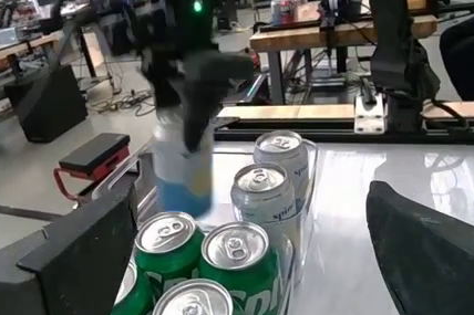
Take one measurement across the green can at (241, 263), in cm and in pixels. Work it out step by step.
Physical size ≈ 7.7 cm
Endpoints: (214, 231), (278, 307)
Size in pixels = √((278 − 214)² + (307 − 231)²) = 99 px
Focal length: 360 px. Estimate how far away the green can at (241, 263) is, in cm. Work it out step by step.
Depth = focal length × physical size / size in pixels = 360 × 7.7 / 99 = 28.0 cm
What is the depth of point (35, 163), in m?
2.96
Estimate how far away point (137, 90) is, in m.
4.19
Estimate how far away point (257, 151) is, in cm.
42.8
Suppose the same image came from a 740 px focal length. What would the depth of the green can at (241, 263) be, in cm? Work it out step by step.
Depth = focal length × physical size / size in pixels = 740 × 7.7 / 99 = 57.6 cm
